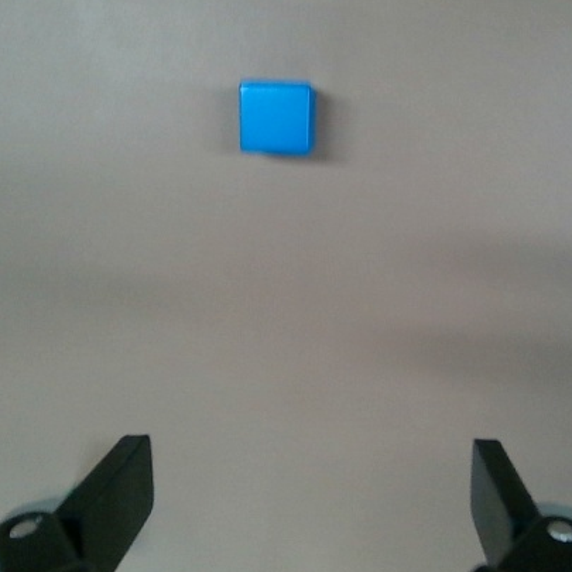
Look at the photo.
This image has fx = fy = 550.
The approach-axis offset between the TCP and the blue block is 236 millimeters.
Lining my fingers up with the blue block takes a sideways move of 41 millimeters left.
Going by the hand-eye camera, the hand must shift toward the blue block up.
